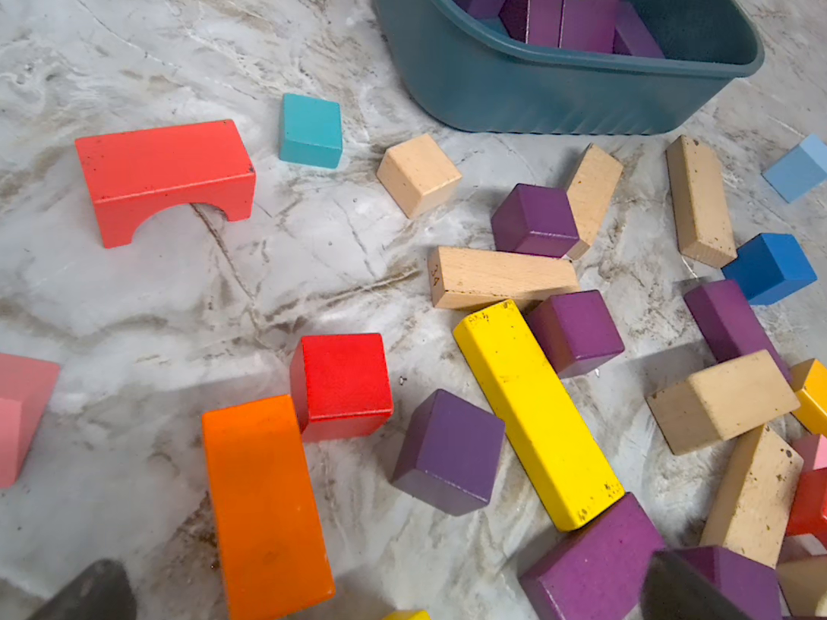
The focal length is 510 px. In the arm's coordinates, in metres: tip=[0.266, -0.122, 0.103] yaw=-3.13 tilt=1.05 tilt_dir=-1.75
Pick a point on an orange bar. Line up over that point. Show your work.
Orange bar: pixel (266, 512)
Where the gripper would land: (323, 592)
Error right in the picture ≈ -0.018 m
Error up in the picture ≈ 0.019 m
Picture right, in the arm's axes = (cos(yaw), sin(yaw)) = (cos(-3.13), sin(-3.13)) = (-1.000, -0.012)
Picture up, in the arm's axes = (-sin(yaw), cos(yaw)) = (0.012, -1.000)
Move = error right × picture right + error up × picture up = -0.018 × (-1.000, -0.012) + 0.019 × (0.012, -1.000) = (0.018, -0.019) m
Target = tip + move = (0.266, -0.122) + (0.018, -0.019) = (0.284, -0.141) m
Distance to move = √(0.018² + (-0.019)²) = 0.026 m
Lined up to begin with (within 0.02 m)? 0.026 ≥ 0.02, so no
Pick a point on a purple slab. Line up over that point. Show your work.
Purple slab: pixel (589, 575)
Where the gripper would land: (323, 592)
Error right in the picture ≈ 0.102 m
Error up in the picture ≈ 0.007 m
Picture right, in the arm's axes = (cos(yaw), sin(yaw)) = (cos(-3.13), sin(-3.13)) = (-1.000, -0.012)
Picture up, in the arm's axes = (-sin(yaw), cos(yaw)) = (0.012, -1.000)
Move = error right × picture right + error up × picture up = 0.102 × (-1.000, -0.012) + 0.007 × (0.012, -1.000) = (-0.102, -0.008) m
Target = tip + move = (0.266, -0.122) + (-0.102, -0.008) = (0.164, -0.130) m
Distance to move = √((-0.102)² + (-0.008)²) = 0.102 m
Lined up to begin with (within 0.02 m)? 0.102 ≥ 0.02, so no
